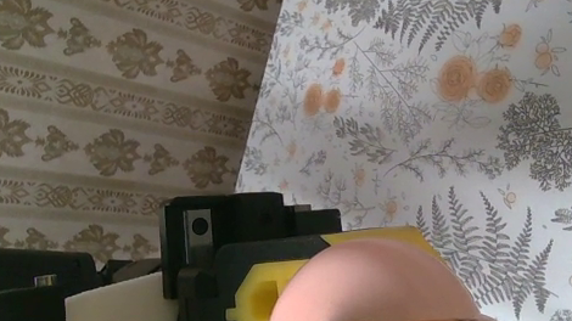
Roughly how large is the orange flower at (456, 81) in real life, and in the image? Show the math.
Actual span: about 4.0 cm
Edges: (456, 56), (456, 101)
Apparent span = 101 - 56 = 45 px
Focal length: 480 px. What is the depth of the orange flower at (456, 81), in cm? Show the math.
Depth = focal length * actual span / apparent span = 480 * 4.0 / 45 = 42.7 cm
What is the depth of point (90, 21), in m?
0.603
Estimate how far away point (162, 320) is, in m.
0.158
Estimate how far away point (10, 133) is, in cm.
58.4
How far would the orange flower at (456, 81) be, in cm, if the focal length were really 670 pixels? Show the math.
Depth = focal length * actual span / apparent span = 670 * 4.0 / 45 = 59.6 cm
